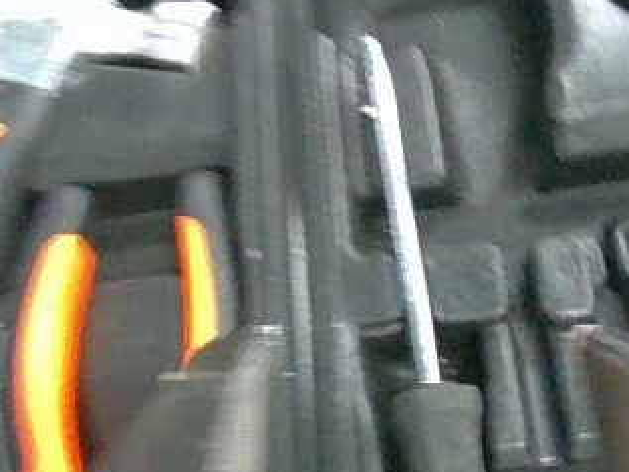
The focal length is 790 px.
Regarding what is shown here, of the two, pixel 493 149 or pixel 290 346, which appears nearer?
pixel 290 346

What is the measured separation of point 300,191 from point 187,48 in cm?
5.9

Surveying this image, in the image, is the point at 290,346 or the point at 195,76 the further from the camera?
the point at 195,76

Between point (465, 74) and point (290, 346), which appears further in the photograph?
point (465, 74)

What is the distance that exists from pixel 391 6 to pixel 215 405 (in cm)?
13.8

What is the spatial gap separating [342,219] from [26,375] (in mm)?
76

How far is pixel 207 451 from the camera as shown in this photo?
0.339 ft

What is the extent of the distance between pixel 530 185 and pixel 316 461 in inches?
3.49

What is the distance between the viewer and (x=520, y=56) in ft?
0.677

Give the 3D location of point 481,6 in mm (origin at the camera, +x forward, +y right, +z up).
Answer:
(218, 46, 63)

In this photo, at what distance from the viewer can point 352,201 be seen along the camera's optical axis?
17.7cm

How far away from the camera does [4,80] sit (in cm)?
21.0

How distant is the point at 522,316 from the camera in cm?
16.2

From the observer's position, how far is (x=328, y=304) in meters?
0.161

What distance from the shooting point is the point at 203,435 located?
0.361 ft

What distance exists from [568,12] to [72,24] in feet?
0.424

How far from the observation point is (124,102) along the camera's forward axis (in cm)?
20.3

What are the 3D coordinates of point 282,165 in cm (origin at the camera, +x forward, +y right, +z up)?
(18.1, -0.7, 1.6)

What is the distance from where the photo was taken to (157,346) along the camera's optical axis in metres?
0.171

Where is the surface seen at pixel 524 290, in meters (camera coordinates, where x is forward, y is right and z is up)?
(0.164, 0.045, -0.012)

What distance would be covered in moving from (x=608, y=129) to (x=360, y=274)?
68mm
